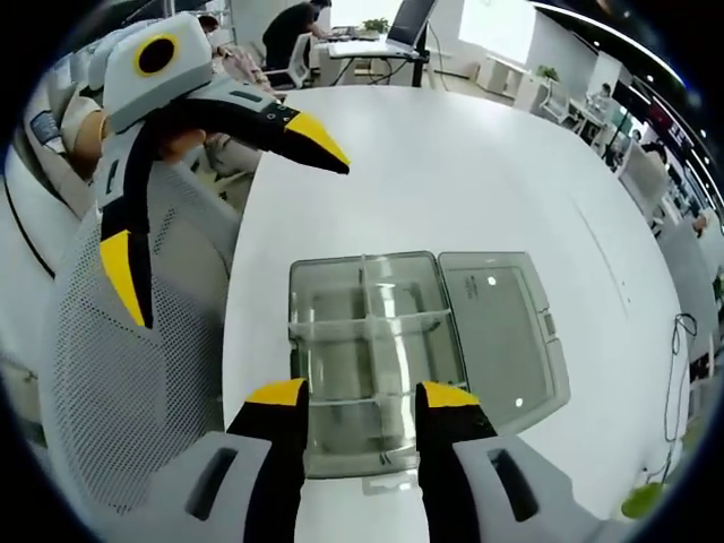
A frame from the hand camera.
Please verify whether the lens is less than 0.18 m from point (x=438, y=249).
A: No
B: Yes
A
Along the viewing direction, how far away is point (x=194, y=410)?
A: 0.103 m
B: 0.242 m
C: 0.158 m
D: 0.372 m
C
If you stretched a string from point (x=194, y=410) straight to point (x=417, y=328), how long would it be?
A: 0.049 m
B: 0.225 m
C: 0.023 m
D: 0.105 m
B
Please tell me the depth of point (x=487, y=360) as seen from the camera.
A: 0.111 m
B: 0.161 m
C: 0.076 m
B
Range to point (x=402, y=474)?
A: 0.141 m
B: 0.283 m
A
